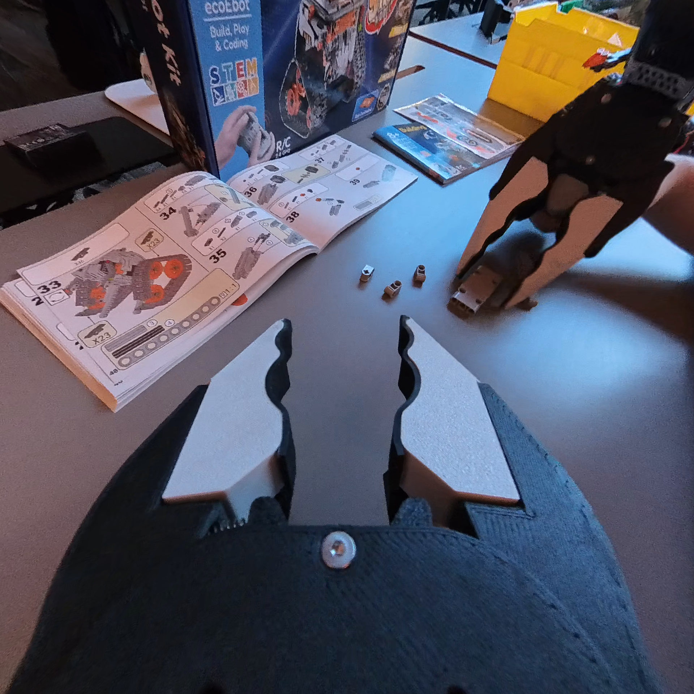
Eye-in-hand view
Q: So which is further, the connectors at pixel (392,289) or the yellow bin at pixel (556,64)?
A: The yellow bin
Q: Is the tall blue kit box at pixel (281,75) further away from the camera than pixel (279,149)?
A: No
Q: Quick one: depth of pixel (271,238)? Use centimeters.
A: 22.7 cm
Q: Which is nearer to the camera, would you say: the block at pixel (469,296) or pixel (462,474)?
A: Pixel (462,474)
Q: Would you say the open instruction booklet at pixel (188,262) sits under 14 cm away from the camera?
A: No
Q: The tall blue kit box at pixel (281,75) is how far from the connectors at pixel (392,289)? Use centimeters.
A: 21.8 cm
